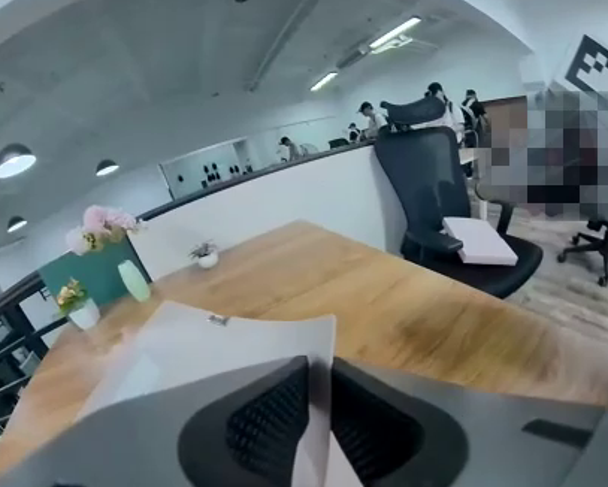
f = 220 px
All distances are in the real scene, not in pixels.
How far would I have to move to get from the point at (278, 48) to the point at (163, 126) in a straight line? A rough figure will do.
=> 3.1 m
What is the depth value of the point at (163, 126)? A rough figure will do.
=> 4.5 m
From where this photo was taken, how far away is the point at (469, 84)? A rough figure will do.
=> 3.1 m
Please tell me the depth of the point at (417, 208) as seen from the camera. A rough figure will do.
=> 1.0 m
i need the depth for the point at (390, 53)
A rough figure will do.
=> 4.2 m
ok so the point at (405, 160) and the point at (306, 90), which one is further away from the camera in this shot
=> the point at (306, 90)
